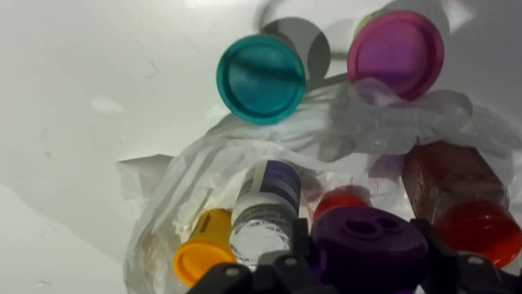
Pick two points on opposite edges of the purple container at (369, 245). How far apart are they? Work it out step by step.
Physical size ~ 4.1 cm
Edges: (313, 243), (418, 283)
Size in pixels = sqrt((418 - 313)**2 + (283 - 243)**2) = 112 px
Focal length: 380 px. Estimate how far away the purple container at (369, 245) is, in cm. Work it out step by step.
Distance = focal length * physical size / size in pixels = 380 * 4.1 / 112 = 13.9 cm
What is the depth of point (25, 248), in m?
0.381
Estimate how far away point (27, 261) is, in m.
0.392
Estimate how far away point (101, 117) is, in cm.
29.6
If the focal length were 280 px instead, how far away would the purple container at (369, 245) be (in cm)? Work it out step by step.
Distance = focal length * physical size / size in pixels = 280 * 4.1 / 112 = 10.2 cm
